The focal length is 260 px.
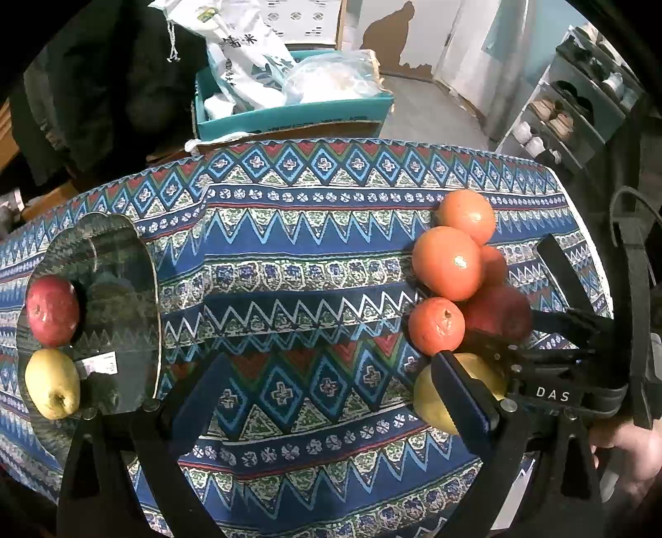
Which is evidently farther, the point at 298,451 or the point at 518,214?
the point at 518,214

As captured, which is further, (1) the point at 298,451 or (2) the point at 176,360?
(2) the point at 176,360

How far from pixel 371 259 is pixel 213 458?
214 mm

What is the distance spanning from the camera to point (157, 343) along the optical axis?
0.570 ft

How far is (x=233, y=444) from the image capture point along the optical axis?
131 millimetres

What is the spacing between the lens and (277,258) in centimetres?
19.9

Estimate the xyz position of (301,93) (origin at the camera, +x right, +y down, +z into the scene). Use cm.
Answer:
(-4.9, -33.2, 36.5)

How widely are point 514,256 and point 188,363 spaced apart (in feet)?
1.23

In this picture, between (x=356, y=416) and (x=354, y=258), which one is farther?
(x=354, y=258)

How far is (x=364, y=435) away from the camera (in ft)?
0.53

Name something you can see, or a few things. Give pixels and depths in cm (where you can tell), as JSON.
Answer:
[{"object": "glass plate", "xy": [120, 265]}, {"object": "shoe rack", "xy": [579, 99]}, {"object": "teal box", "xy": [290, 112], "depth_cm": 34.0}, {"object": "red apple", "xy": [52, 311]}, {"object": "yellow fruit", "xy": [52, 383]}]

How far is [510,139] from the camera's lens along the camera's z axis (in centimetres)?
80.3

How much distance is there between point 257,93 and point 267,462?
1.678 feet

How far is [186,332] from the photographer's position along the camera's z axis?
17.6 cm

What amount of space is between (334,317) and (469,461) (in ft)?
0.58

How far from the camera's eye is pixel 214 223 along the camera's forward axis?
0.19m

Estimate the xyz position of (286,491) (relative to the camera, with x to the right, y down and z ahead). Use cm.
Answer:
(-2.9, 14.3, 12.5)

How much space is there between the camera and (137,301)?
18.3 centimetres
